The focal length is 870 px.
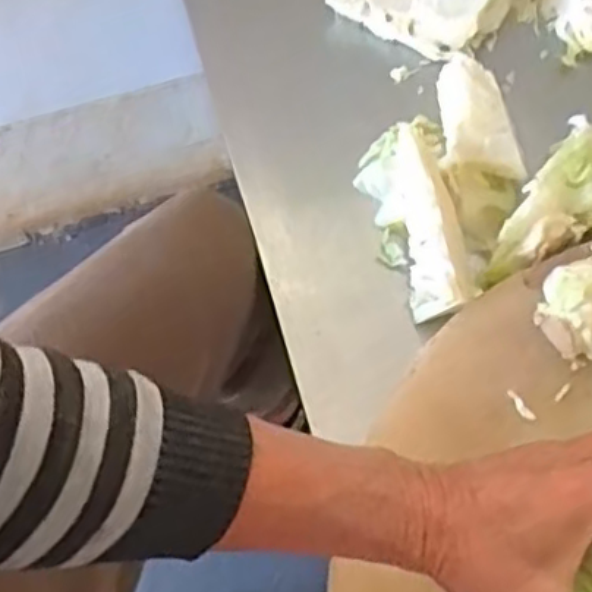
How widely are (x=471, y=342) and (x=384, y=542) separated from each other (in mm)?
167

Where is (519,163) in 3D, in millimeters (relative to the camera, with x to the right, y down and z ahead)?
(138, -82, 532)

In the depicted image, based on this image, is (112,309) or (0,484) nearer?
(0,484)

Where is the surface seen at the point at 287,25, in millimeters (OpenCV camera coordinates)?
(-6, -196, 627)

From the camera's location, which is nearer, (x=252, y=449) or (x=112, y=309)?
(x=252, y=449)

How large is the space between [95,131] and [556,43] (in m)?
0.476

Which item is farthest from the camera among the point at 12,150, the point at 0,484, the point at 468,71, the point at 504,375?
the point at 12,150

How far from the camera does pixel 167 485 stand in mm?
319

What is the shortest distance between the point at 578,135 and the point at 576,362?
13.9cm

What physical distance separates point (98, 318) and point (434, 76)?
0.924 ft

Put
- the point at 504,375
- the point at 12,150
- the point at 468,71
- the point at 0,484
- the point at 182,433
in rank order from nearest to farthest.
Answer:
the point at 0,484 → the point at 182,433 → the point at 504,375 → the point at 468,71 → the point at 12,150

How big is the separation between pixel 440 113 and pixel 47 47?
376 mm

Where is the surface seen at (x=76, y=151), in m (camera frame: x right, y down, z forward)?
(-0.228, -0.150, 0.911)

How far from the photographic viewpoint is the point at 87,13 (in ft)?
2.433

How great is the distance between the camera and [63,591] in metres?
0.454

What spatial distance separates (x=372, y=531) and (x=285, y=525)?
36 millimetres

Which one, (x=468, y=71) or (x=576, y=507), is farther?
(x=468, y=71)

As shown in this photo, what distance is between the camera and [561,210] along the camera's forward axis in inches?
19.97

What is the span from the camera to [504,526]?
0.354 meters

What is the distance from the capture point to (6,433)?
0.959ft

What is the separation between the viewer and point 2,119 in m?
0.826

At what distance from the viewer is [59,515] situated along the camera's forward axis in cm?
30.8

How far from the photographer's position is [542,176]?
50.4cm
